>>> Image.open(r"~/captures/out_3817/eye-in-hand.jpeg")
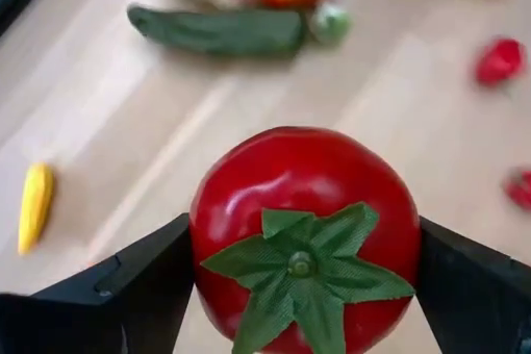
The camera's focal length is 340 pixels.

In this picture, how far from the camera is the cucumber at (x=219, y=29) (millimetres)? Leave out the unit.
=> 228
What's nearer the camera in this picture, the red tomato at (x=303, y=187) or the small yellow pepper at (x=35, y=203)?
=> red tomato
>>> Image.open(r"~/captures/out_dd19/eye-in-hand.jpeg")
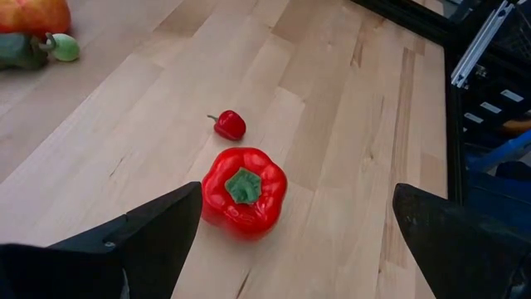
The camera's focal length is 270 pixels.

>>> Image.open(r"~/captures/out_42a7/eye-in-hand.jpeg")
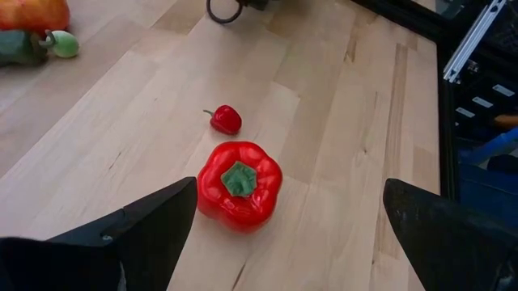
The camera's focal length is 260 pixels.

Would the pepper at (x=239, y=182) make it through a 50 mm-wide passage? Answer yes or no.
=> No
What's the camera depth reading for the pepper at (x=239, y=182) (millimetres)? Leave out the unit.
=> 212
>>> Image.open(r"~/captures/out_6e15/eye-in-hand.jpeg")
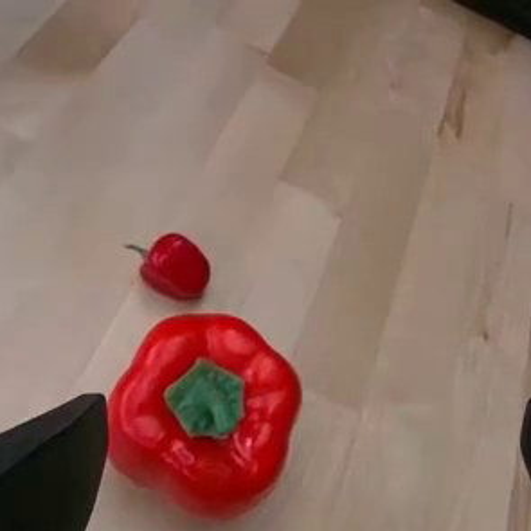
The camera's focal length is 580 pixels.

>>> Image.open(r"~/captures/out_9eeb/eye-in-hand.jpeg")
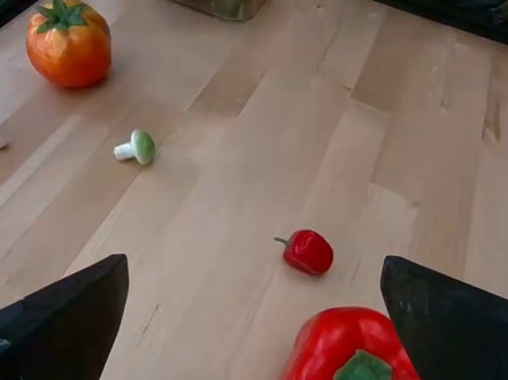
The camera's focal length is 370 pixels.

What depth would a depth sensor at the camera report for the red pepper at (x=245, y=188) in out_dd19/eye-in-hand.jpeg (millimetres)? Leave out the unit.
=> 214
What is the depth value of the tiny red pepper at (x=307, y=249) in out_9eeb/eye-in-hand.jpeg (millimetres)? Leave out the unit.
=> 276
